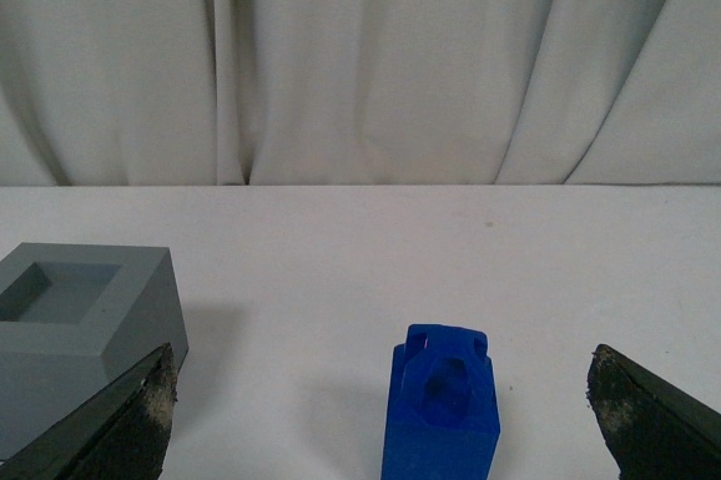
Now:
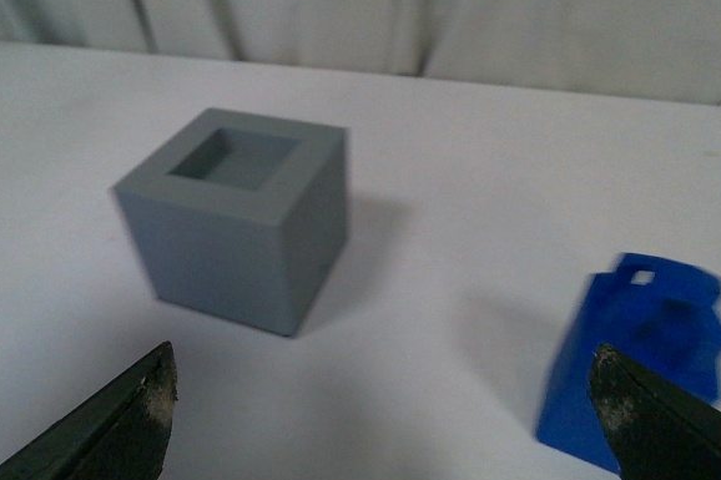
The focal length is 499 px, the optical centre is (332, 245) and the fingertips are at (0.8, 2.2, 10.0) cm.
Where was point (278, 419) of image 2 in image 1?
out of view
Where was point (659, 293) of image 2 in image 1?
[435, 355]
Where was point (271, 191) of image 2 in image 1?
[92, 321]
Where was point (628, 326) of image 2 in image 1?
[420, 387]
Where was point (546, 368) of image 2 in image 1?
[383, 437]
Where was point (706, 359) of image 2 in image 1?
[485, 404]
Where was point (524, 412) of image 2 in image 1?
out of view
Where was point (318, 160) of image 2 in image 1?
[141, 282]
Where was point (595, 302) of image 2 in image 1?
[397, 371]
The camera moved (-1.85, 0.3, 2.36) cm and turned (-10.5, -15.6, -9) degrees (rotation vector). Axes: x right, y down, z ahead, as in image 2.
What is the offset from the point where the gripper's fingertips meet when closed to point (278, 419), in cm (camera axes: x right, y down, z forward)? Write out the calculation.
Same point in image 1: out of view, so can't triangulate
Depth ≈ 23.5 cm
Right of the camera = (x - centre x) * depth / focal length = (278 - 332) * 23.5 / 499 = -2.5 cm
Down from the camera = (y - centre y) * depth / focal length = (419 - 245) * 23.5 / 499 = 8.2 cm
From the fingertips = (right, down, depth) - fingertips = (-2.5, 8.2, 23.5) - (0.8, 2.2, 10.0) = (-3.3, 6.0, 13.5) cm
Is that point where the fingertips would close? no
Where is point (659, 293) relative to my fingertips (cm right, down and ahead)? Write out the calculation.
Same point in image 1: (435, 355)
Lens distortion: small
With the camera's turn undone = (435, 355) rotated by (10.5, 15.6, 9) degrees = (570, 294)
Disparity in x = 570 - 659 = -89 px
Pixels from centre = 570 - 332 = 238 px
Depth = (focal length * move right - pixels from centre * move ahead) / disparity = (499 * (-1.85) - 238 * 2.36) / (-89) = (-923.15 - 561.68) / (-89) = -1484.83 / (-89) = 16.7 cm
Right of the camera = (x - centre x) * depth / focal length = (659 - 332) * 16.7 / 499 = 10.9 cm
Down from the camera = (y - centre y) * depth / focal length = (293 - 245) * 16.7 / 499 = 1.6 cm
From the fingertips = (right, down, depth) - fingertips = (10.9, 1.6, 16.7) - (0.8, 2.2, 10.0) = (10.1, -0.6, 6.7) cm
Is that point where the fingertips would close? no
